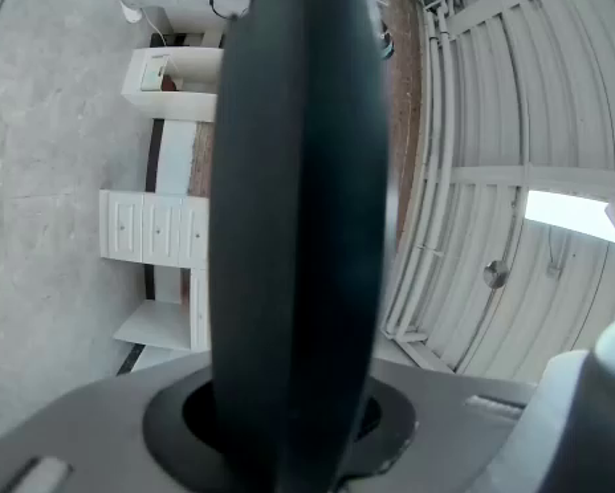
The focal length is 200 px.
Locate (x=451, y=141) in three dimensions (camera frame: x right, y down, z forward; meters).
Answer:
(1.375, -0.979, 1.582)

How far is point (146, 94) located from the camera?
0.758 meters

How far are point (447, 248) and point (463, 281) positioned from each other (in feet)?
1.341

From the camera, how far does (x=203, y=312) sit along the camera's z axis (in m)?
1.049

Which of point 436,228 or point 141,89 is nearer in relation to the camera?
point 141,89

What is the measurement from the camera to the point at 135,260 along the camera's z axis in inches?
34.62

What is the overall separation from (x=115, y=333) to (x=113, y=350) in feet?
0.419

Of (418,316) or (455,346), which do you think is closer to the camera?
(455,346)

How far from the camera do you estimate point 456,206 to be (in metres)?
1.933

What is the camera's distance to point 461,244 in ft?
6.072

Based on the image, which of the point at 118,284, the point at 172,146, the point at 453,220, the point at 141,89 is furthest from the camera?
the point at 453,220

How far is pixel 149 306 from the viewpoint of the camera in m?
1.371

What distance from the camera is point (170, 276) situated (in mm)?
1493

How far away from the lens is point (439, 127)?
170.8 centimetres

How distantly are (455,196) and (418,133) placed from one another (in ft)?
2.618

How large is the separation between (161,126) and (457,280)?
3.069 meters

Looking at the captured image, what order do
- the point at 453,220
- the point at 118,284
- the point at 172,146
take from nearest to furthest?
the point at 118,284, the point at 172,146, the point at 453,220

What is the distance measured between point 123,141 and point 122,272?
2.975 feet

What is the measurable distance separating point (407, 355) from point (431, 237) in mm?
1316

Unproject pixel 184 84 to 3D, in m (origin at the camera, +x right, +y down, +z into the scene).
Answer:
(-0.906, -1.276, 1.113)

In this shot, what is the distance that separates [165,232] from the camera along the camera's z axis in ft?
2.962

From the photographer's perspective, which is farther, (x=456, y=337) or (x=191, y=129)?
(x=456, y=337)

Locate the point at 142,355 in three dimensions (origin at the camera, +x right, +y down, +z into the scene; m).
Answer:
(-1.293, 0.891, 1.154)
